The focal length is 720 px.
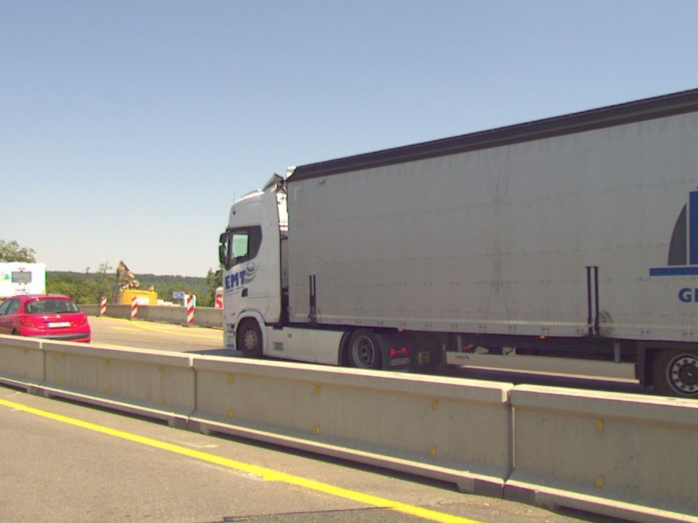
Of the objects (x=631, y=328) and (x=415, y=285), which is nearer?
(x=631, y=328)

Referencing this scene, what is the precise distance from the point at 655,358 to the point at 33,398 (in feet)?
28.8

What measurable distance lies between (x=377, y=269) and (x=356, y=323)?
1.11 metres

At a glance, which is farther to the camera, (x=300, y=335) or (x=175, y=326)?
(x=175, y=326)

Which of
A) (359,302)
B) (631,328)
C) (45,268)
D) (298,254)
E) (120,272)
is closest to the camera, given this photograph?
(631,328)

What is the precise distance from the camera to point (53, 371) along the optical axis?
10337mm

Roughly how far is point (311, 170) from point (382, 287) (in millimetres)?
2902

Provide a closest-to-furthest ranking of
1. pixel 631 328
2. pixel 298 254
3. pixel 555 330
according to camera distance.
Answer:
pixel 631 328, pixel 555 330, pixel 298 254

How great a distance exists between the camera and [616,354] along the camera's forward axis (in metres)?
9.77

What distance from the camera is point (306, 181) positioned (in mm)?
15334

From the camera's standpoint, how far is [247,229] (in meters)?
16.1

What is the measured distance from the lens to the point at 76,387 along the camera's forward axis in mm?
9779

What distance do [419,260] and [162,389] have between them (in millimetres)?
5313

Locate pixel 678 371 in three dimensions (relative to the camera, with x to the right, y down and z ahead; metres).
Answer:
(5.25, 1.69, 11.36)

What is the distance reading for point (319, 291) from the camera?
13891mm

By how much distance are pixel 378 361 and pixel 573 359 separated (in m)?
3.46

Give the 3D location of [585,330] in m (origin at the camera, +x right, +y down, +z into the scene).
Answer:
(3.28, 0.92, 9.89)

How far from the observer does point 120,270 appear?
63250 millimetres

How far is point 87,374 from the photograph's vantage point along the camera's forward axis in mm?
9622

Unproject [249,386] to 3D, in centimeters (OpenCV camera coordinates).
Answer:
(-99, 121, 717)

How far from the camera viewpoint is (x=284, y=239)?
14937mm

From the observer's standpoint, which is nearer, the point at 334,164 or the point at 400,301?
the point at 400,301

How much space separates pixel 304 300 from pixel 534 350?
18.1 feet
